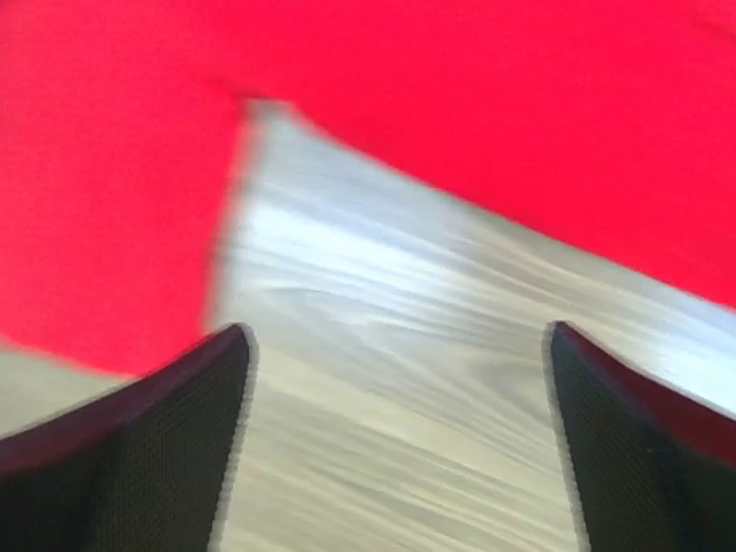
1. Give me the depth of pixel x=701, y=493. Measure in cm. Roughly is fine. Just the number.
6
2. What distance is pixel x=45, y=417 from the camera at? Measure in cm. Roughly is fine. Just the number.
34
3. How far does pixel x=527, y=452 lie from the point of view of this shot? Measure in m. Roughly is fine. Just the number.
0.25
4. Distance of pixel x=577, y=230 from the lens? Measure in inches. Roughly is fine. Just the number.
9
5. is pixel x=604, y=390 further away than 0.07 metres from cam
Yes
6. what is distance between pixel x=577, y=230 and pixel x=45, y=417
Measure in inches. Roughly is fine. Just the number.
11
